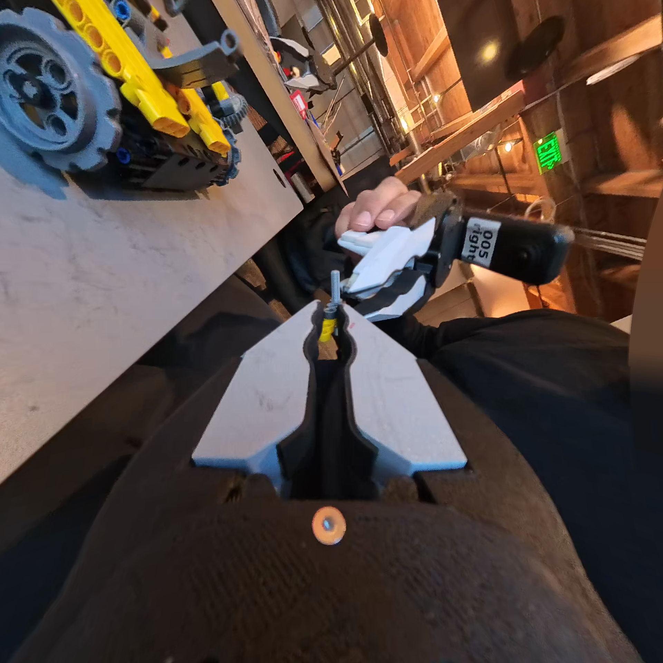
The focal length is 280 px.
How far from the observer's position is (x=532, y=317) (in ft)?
1.094

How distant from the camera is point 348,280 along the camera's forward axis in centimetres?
17.5

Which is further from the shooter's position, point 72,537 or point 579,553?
point 579,553

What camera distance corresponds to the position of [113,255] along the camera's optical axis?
105 millimetres

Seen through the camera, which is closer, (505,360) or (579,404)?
(579,404)

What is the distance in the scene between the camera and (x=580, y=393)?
219 millimetres

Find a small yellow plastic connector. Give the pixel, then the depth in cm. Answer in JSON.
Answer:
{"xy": [328, 324], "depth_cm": 13.7}

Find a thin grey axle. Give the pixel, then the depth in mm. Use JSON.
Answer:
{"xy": [335, 287], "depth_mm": 153}

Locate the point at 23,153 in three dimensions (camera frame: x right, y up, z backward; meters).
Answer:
(-0.103, 0.060, -0.093)

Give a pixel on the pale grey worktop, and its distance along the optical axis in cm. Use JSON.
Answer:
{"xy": [107, 269], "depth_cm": 10.0}

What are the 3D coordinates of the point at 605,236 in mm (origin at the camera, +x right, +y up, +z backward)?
(2927, 1021, -2975)

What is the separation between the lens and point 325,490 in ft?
0.580

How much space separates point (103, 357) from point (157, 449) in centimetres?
3.8

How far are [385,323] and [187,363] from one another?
0.317 m

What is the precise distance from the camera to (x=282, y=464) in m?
0.069

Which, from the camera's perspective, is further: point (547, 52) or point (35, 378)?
point (547, 52)

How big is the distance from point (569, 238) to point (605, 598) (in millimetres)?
208

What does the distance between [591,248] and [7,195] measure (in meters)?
4.409

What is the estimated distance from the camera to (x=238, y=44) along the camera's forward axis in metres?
0.120

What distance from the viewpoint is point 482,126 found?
10.464ft
